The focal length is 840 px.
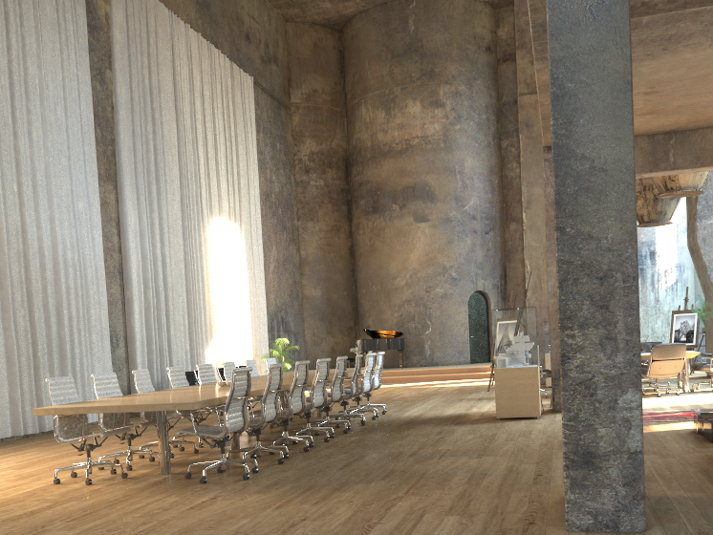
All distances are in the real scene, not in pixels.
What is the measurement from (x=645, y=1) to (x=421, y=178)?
20987mm

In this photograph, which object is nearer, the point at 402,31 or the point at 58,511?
the point at 58,511

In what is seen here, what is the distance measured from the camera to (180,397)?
790 centimetres

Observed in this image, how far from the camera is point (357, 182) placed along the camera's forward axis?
28231 millimetres

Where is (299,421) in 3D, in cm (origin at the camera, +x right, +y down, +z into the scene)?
(-90, 242, 1307)

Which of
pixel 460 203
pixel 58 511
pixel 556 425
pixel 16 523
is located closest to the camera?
pixel 16 523

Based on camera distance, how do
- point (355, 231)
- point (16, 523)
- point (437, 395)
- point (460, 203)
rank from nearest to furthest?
point (16, 523)
point (437, 395)
point (460, 203)
point (355, 231)

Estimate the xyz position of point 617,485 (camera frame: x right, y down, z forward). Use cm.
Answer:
(152, 126, 480)

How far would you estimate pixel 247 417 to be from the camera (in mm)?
7868

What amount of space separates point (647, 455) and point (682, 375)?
24.6 feet

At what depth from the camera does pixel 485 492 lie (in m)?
6.22

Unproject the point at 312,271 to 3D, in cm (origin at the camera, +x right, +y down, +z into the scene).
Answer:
(-146, 16, 2784)

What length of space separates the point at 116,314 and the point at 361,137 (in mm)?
13932

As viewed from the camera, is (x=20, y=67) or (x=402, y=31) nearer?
(x=20, y=67)

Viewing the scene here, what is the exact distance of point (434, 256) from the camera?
2653 centimetres

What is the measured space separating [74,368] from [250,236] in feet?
31.3

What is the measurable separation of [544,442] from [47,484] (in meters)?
5.14

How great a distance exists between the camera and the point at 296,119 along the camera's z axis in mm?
28203

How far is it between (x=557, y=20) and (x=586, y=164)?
2.71 feet

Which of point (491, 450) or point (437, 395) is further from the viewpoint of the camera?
point (437, 395)

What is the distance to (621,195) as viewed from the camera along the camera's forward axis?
4.93 m

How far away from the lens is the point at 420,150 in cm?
2686

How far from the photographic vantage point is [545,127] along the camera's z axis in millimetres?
11521
